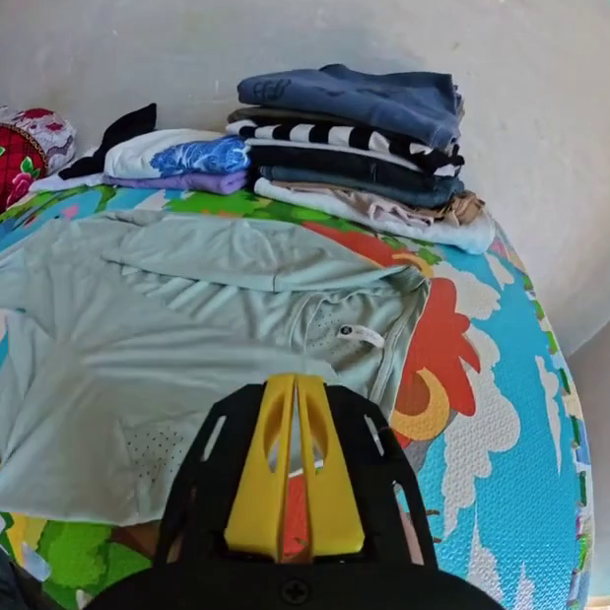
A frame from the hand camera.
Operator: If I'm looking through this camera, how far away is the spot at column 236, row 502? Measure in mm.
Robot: 55 millimetres.
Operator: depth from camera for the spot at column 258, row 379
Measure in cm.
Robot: 25.5 centimetres.
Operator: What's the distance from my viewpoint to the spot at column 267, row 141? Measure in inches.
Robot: 19.5 inches.
